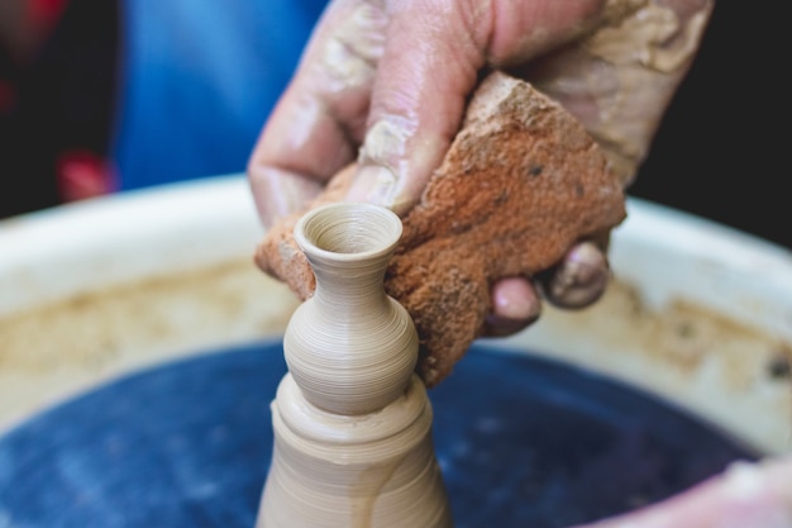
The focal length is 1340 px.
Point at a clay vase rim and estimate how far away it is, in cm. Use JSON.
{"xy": [342, 222], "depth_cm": 48.5}
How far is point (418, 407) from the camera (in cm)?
50.4
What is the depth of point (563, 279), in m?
0.59
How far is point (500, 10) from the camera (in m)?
0.55
